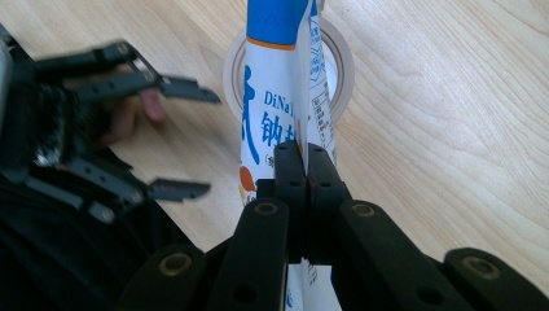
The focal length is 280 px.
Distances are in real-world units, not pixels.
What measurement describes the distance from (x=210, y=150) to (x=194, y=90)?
0.320 ft

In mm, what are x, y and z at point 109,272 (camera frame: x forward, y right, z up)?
(288, -170, -121)

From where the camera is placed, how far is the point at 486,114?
24.0 cm

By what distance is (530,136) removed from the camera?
9.36 inches

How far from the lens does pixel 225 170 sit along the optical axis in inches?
10.77

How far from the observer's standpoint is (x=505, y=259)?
9.87 inches

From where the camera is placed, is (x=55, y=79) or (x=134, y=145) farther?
(x=134, y=145)

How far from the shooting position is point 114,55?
0.172 meters

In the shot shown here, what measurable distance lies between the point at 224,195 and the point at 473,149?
229mm

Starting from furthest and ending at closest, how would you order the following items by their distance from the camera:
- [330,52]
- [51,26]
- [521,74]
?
[51,26]
[521,74]
[330,52]

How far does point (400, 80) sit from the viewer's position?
0.806ft

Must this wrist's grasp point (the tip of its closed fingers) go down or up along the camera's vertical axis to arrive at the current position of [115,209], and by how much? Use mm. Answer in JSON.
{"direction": "down", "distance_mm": 29}

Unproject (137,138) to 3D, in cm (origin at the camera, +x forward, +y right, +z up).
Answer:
(28.1, -13.7, 1.7)

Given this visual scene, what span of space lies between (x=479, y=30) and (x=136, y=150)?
0.330 m

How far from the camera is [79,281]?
273mm

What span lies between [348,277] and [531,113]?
26.9cm

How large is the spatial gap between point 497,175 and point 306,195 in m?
0.247

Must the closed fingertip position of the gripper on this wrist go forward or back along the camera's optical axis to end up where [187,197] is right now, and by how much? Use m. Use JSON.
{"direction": "forward", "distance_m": 0.081}

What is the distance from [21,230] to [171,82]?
0.230m

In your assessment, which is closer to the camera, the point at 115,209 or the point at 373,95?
the point at 115,209

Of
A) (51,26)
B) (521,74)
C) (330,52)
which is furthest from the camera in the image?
(51,26)

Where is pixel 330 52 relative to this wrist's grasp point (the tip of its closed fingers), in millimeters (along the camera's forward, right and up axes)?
(53, 25, 67)

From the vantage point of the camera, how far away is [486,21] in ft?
0.763

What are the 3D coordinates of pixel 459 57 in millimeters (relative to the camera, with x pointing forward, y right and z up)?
(238, 158, 83)

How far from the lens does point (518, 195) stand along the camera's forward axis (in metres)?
0.244

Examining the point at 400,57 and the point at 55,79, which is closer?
the point at 55,79

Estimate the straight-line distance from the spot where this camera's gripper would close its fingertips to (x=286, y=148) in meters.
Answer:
0.010
